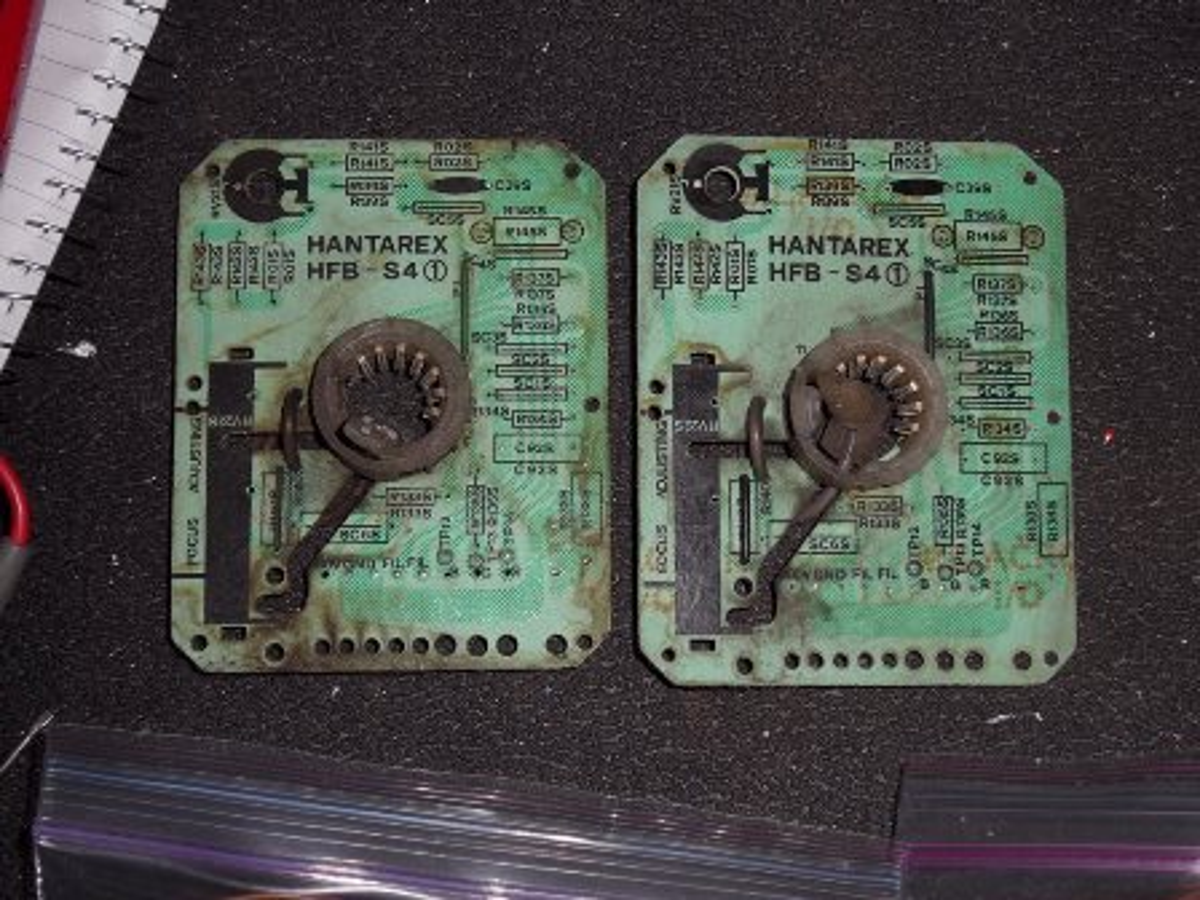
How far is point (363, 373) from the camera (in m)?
0.475
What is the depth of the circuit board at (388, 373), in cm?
48.3
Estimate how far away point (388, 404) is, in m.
0.475
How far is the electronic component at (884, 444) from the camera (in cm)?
47.2
